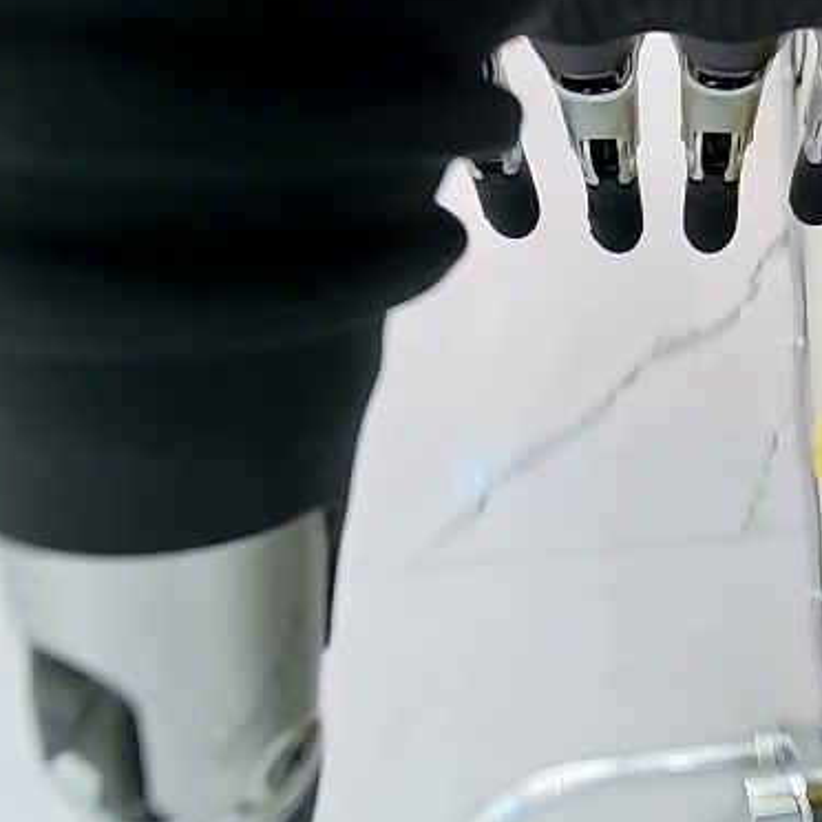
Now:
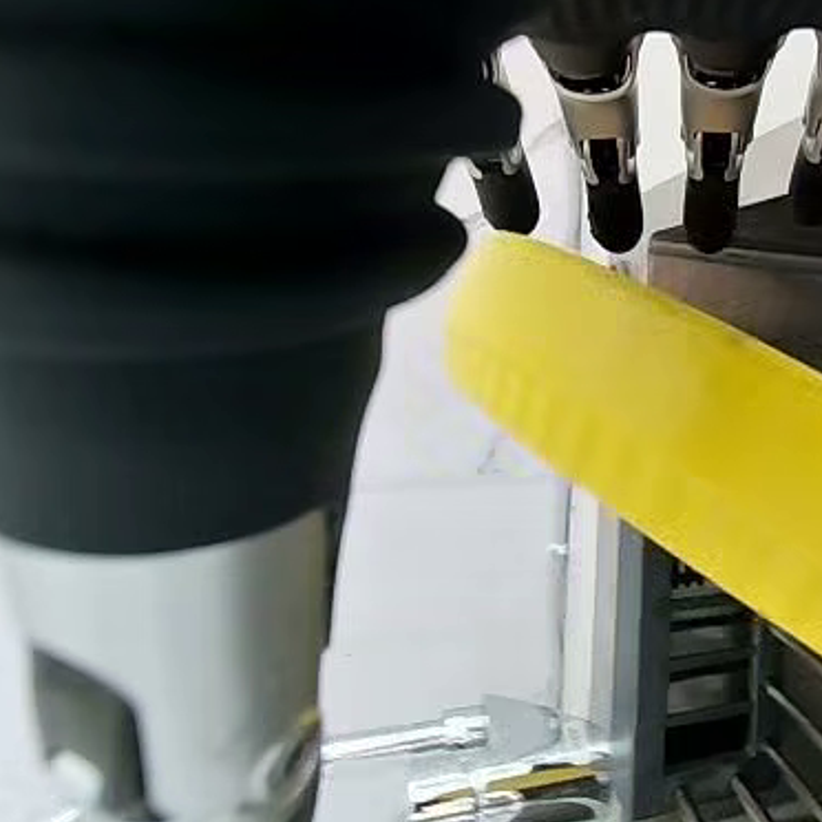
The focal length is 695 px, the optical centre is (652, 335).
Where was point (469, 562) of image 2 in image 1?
[744, 607]
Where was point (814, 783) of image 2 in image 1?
out of view
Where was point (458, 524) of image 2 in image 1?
[732, 575]
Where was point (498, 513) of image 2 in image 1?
[763, 564]
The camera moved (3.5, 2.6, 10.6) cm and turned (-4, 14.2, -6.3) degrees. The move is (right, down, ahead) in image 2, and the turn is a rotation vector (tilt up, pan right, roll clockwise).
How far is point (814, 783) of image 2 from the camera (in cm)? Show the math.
Same point in image 1: out of view, so can't triangulate
Depth by eye ≈ 35.4 cm
